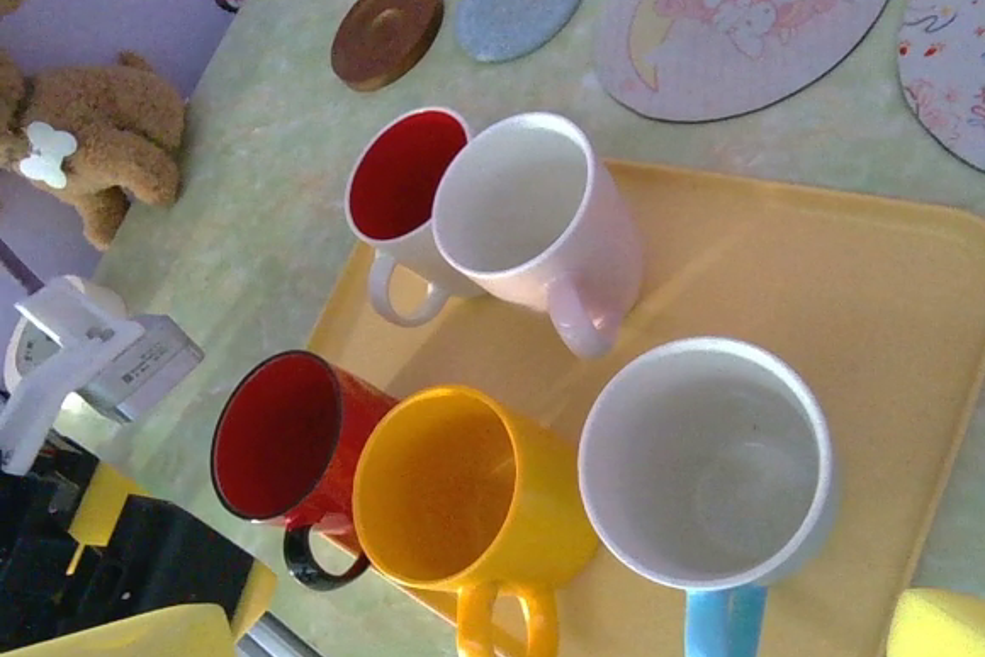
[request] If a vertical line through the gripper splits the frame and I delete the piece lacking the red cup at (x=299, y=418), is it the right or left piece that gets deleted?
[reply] Right
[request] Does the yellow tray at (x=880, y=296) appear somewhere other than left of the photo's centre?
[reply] Yes
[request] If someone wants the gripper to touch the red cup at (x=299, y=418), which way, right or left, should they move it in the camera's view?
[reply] Left
